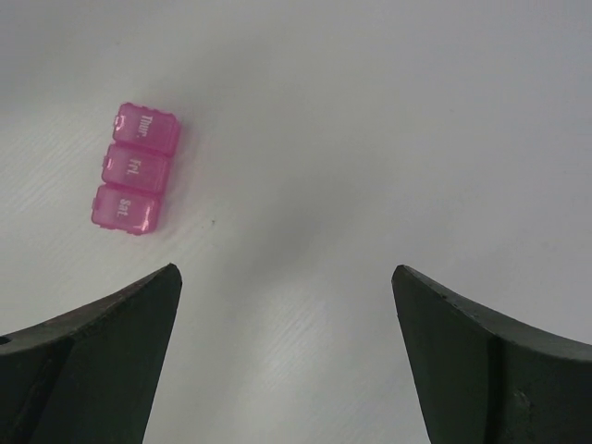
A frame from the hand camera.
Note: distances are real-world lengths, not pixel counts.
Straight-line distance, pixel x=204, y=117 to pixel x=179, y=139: 25 mm.
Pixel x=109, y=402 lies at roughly 91 mm from the camera.
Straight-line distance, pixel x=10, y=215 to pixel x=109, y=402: 230 mm.
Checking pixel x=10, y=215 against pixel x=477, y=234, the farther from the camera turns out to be pixel x=477, y=234.
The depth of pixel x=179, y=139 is 269 mm.
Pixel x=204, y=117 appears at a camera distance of 271 mm.
